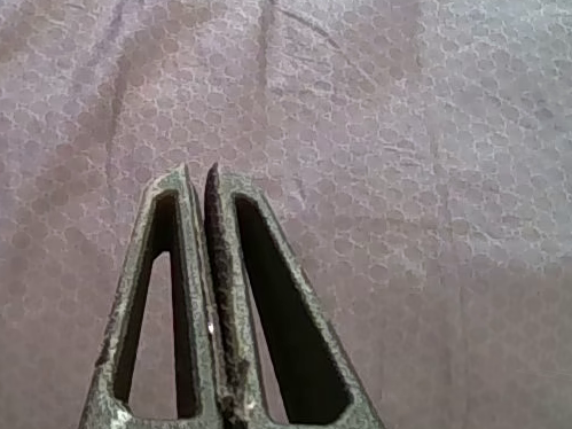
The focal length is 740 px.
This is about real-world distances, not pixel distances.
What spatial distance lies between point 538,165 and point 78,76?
0.177 meters

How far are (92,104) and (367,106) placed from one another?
0.106m

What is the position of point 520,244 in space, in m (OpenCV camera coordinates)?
(0.081, 0.011, 0.283)

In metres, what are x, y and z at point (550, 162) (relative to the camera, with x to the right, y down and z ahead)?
(0.096, -0.020, 0.299)

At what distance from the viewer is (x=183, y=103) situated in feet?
0.923

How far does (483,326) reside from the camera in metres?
0.271

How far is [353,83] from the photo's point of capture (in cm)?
30.0

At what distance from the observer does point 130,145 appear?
0.269 m

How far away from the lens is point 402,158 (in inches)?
11.37

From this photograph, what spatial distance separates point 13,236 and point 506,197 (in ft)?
0.589

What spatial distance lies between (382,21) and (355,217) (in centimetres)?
9.0

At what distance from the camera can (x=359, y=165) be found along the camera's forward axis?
285 millimetres

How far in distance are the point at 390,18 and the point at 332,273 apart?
4.56 inches

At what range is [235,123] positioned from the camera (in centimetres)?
28.2

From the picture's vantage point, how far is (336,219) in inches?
10.78

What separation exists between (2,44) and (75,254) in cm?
9.3

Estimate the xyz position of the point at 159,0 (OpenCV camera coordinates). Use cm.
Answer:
(-5.3, -8.8, 29.9)

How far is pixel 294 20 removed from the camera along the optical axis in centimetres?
30.7
